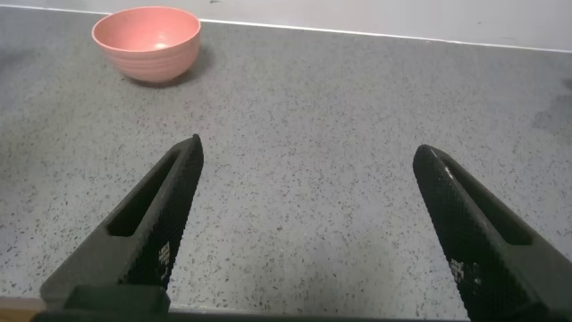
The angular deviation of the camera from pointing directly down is 44°.
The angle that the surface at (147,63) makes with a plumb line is 14°.
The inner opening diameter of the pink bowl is 0.133 m.
